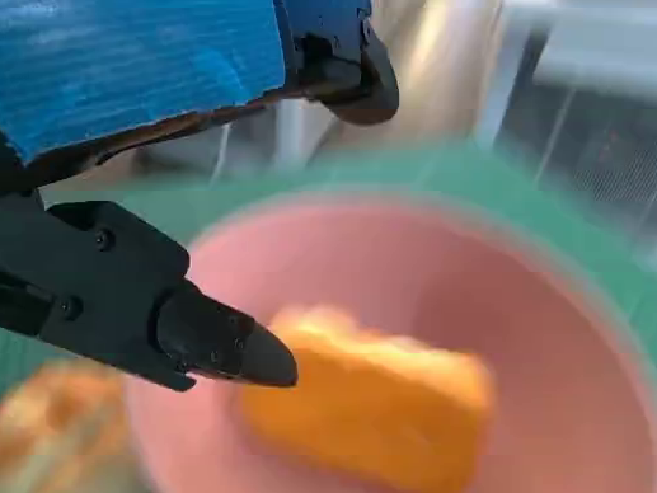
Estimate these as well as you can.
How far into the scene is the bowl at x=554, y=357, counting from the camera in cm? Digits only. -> 22.3
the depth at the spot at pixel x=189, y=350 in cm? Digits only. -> 9.4
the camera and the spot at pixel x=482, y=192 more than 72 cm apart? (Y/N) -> N
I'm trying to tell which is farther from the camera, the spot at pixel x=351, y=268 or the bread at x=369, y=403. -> spot at pixel x=351, y=268
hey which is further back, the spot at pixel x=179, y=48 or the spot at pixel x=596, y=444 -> spot at pixel x=596, y=444
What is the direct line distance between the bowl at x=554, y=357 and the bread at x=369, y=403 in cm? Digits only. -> 8.7
